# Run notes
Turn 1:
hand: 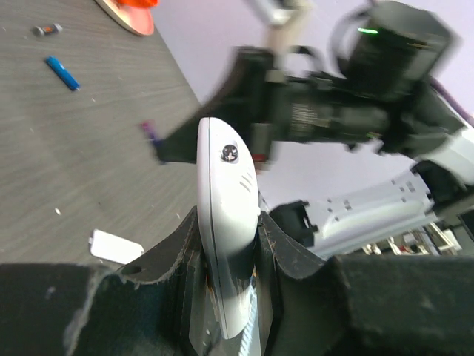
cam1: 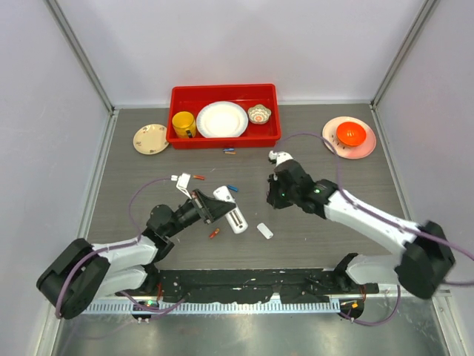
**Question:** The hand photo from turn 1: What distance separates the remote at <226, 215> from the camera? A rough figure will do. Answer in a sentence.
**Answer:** The camera sees the remote at <226, 215> at a depth of 95 millimeters.

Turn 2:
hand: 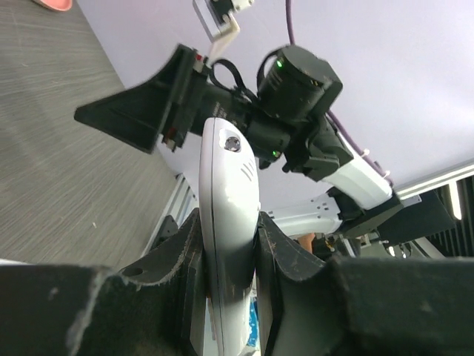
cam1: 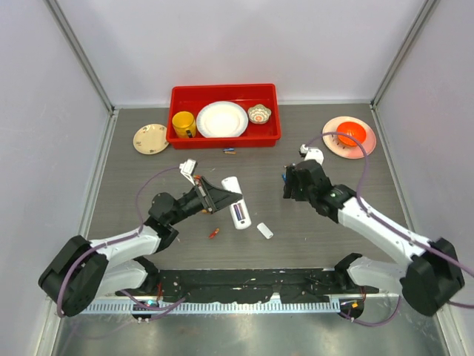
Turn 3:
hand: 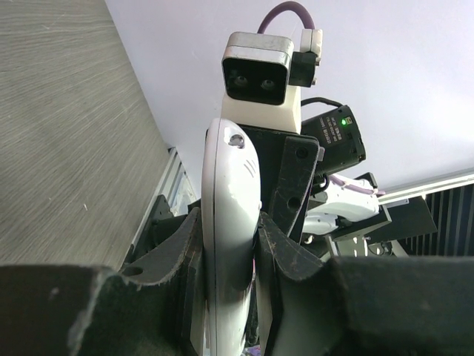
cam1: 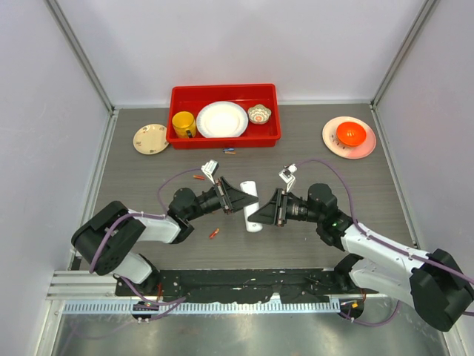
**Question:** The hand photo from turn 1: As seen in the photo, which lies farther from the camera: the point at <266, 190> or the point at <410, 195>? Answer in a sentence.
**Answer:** Between the point at <266, 190> and the point at <410, 195>, the one lying at greater depth is the point at <266, 190>.

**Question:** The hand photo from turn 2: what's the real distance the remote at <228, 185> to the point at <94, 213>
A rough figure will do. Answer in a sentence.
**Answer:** Taking depth into account, the remote at <228, 185> and the point at <94, 213> are 373 millimeters apart.

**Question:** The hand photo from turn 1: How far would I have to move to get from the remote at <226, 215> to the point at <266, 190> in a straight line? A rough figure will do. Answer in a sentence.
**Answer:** The 3D distance between the remote at <226, 215> and the point at <266, 190> comes to 736 millimeters.

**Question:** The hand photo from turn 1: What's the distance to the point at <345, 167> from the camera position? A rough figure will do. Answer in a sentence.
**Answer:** The image puts the point at <345, 167> at a depth of 766 millimeters.

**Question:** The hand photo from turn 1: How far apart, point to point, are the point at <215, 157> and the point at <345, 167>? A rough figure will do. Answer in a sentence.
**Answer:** Between the point at <215, 157> and the point at <345, 167>, the distance is 730 millimeters.

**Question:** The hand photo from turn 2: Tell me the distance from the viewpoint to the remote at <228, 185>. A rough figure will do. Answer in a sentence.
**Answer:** The camera sees the remote at <228, 185> at a depth of 90 millimeters.

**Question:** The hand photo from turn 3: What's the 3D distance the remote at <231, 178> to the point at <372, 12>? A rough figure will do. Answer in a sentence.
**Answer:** Measured in 3D, the distance from the remote at <231, 178> to the point at <372, 12> is 670 millimeters.

